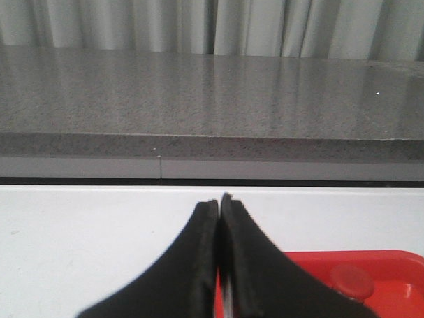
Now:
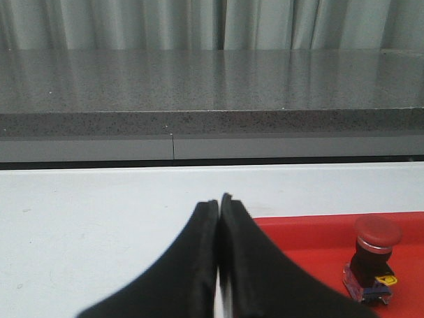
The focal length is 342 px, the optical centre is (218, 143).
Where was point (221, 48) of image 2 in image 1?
[211, 52]
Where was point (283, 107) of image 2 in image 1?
[269, 135]
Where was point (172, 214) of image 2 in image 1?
[157, 242]
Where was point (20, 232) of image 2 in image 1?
[8, 259]
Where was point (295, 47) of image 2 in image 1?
[285, 55]
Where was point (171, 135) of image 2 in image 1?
[159, 157]
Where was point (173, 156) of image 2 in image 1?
[160, 176]
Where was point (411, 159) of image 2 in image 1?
[389, 185]
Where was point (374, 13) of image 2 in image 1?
[364, 24]
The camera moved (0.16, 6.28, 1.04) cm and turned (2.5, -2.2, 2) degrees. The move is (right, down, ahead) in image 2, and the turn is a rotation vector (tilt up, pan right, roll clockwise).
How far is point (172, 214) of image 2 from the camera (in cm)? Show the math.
In image 1: (157, 242)
Lens distortion: small
With the camera's turn undone = (157, 242) rotated by (-2.5, 2.2, -2) degrees = (173, 260)
Shift in y = 260 − 214 = 46 px
Pixels from centre = 260 − 143 = 117 px
Depth = (focal length × move down − pixels from centre × move ahead) / shift = (342 × 6.28 − 117 × 1.04) / 46 = (2147.76 − 121.68) / 46 = 2026.08 / 46 = 44.0 cm
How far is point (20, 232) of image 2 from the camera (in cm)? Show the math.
In image 1: (8, 259)
Lens distortion: small
With the camera's turn undone = (8, 259) rotated by (-2.5, 2.2, -2) degrees = (27, 280)
Shift in y = 280 − 232 = 48 px
Pixels from centre = 280 − 143 = 137 px
Depth = (focal length × move down − pixels from centre × move ahead) / shift = (342 × 6.28 − 137 × 1.04) / 48 = (2147.76 − 142.48) / 48 = 2005.28 / 48 = 41.8 cm
